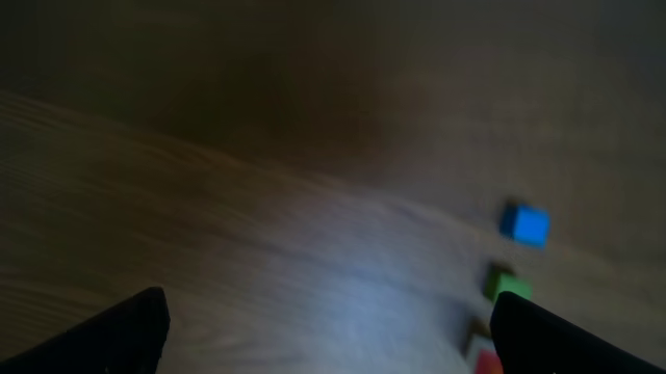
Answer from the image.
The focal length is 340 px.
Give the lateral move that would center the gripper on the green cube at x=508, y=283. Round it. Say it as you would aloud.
right: six inches
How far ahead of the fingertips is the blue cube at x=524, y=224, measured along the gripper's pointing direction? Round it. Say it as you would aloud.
seven inches
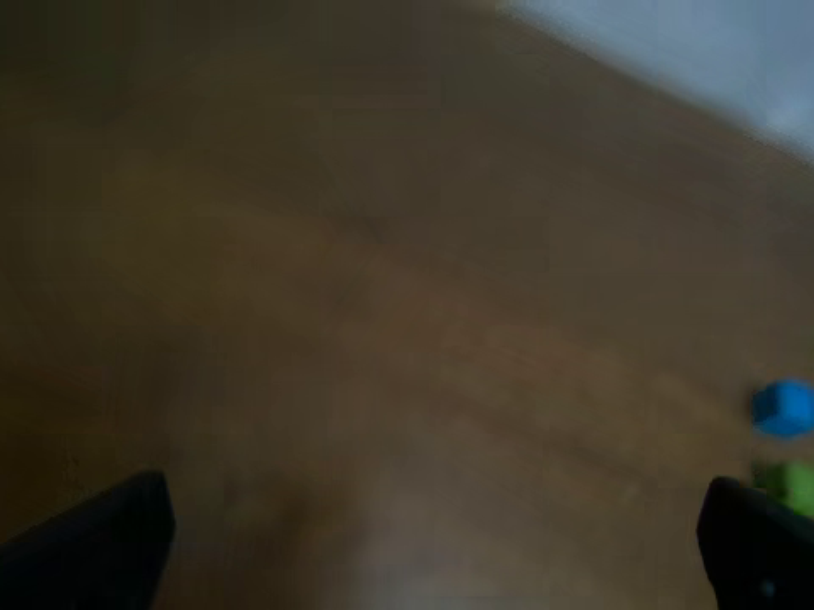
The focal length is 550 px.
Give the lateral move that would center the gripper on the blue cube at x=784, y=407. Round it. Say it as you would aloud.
right: eight inches
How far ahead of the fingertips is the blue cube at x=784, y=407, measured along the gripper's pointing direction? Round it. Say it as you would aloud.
nine inches
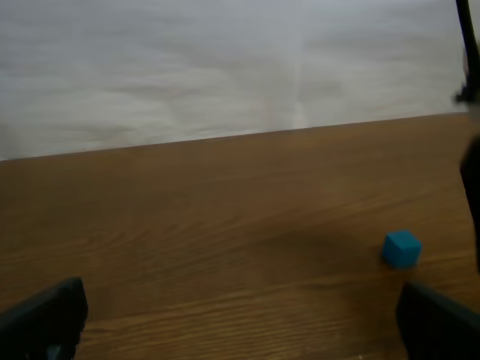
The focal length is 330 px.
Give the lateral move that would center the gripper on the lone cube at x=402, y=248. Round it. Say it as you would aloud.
right: six inches
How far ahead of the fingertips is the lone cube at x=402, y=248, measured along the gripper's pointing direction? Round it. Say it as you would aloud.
eight inches
